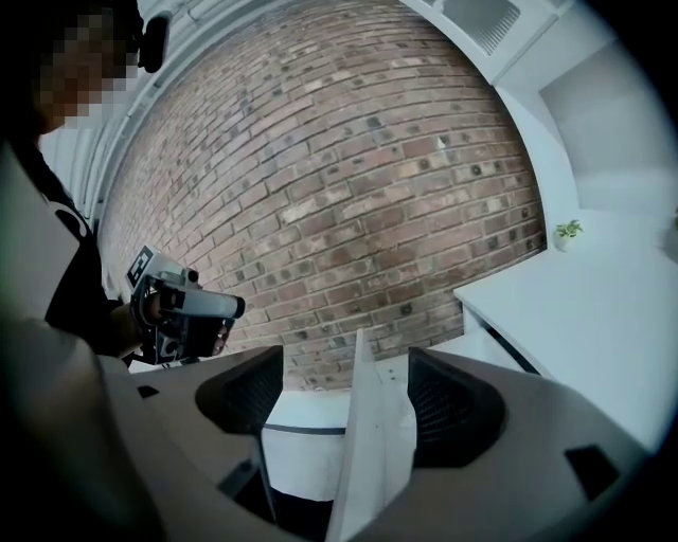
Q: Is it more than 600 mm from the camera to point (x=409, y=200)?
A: no
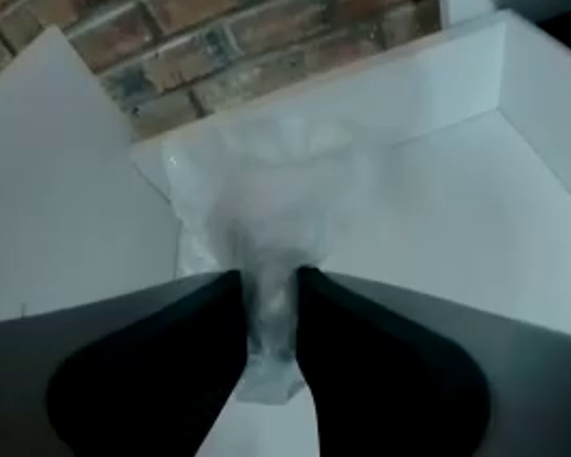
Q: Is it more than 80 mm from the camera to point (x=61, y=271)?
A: yes
